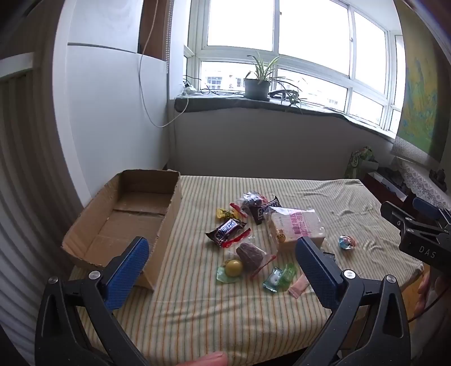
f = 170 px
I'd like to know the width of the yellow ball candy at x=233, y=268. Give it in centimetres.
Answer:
~2.8 centimetres
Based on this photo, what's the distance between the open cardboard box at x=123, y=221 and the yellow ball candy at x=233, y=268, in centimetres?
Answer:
~24.2 centimetres
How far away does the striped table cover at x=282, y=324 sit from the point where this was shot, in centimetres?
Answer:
~17.1 centimetres
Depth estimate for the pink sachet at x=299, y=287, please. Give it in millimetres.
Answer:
~218 millimetres
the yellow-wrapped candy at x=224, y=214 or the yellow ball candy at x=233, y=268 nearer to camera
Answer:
the yellow ball candy
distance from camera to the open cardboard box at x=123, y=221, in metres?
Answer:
~0.317 metres
